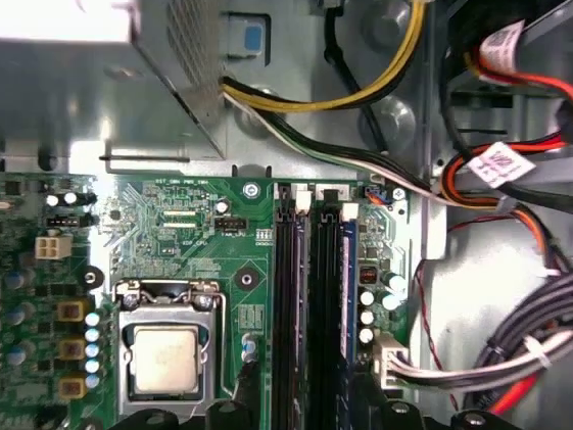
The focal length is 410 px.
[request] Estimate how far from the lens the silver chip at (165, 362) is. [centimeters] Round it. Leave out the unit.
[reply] 19
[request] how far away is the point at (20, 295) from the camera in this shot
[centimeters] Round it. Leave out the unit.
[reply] 19
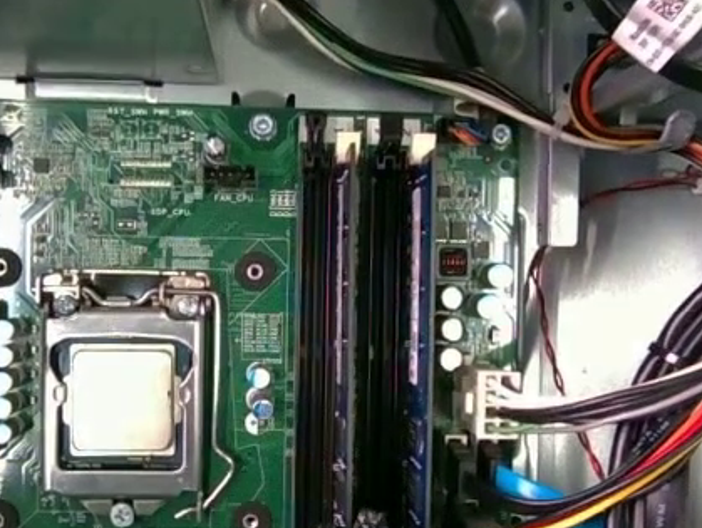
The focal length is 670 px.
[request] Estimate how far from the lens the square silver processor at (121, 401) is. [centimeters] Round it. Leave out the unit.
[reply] 19
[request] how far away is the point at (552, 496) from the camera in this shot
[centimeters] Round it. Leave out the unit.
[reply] 17
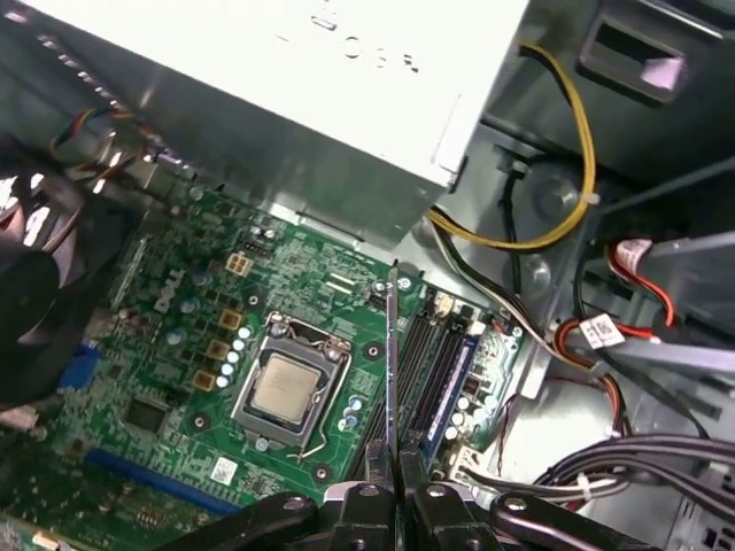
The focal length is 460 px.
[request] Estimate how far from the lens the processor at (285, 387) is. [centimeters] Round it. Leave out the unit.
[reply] 25
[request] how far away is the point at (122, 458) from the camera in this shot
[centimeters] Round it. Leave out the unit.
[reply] 25
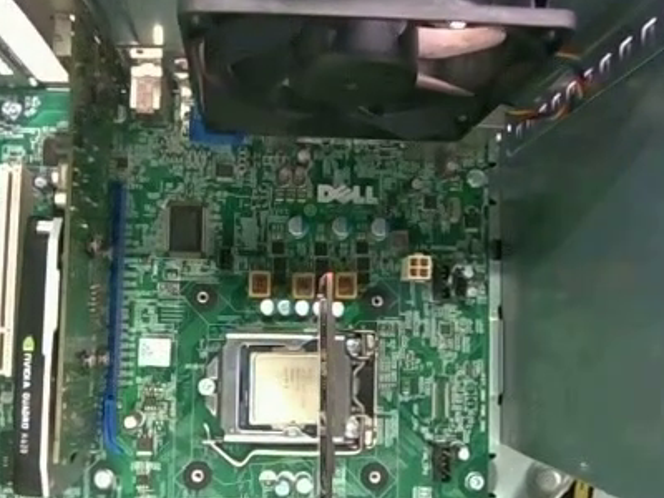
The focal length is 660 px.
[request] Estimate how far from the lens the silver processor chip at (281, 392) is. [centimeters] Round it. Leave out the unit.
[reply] 27
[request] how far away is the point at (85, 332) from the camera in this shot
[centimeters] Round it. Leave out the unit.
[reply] 22
